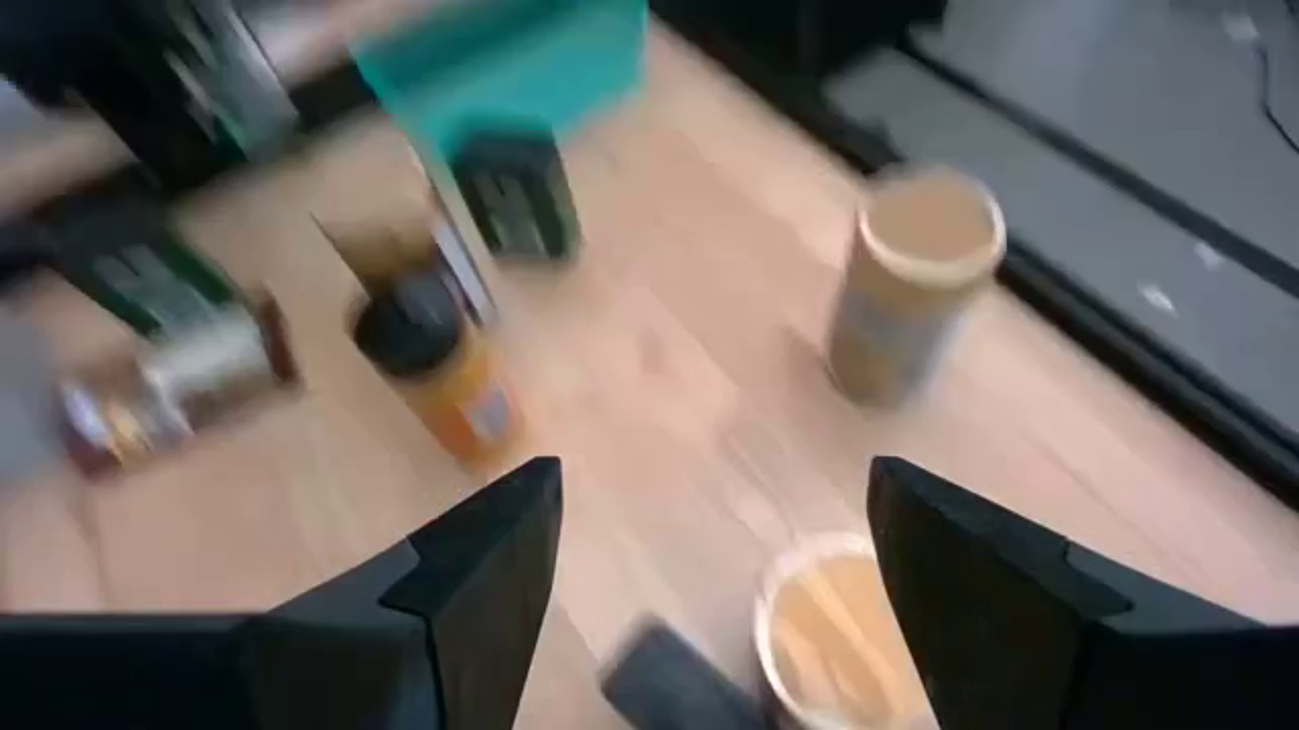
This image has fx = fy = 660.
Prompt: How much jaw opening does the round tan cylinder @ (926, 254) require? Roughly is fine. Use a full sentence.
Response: The width across the round tan cylinder @ (926, 254) works out to 5 centimetres.

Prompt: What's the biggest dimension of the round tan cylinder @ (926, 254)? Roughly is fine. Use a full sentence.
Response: Measured end to end, the round tan cylinder @ (926, 254) is approximately 12 centimetres.

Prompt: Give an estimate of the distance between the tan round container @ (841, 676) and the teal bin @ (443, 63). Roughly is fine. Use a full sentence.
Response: The direct distance between the tan round container @ (841, 676) and the teal bin @ (443, 63) works out to 49 centimetres.

